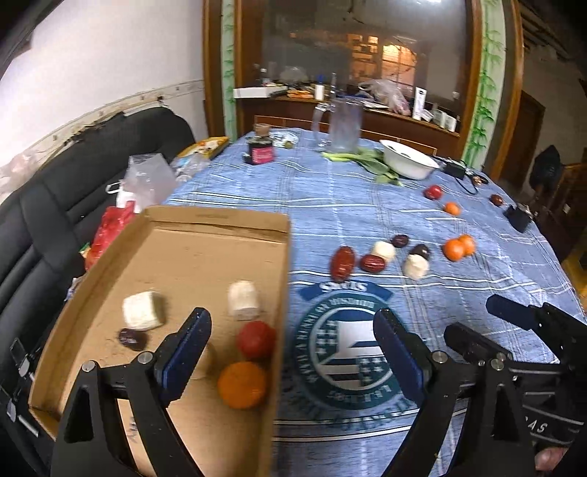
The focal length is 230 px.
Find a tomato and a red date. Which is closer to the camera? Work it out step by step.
Tomato: at (255, 340), depth ≈ 15.8 cm
Red date: at (343, 259), depth ≈ 23.9 cm
Compare the depths: 15.8 < 23.9
Closer to the camera: tomato
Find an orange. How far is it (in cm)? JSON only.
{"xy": [241, 381], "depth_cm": 12.9}
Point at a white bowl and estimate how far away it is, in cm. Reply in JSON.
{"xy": [410, 163], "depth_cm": 41.3}
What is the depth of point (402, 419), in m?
0.13
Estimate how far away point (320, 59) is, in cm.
93.5
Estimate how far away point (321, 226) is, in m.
0.31
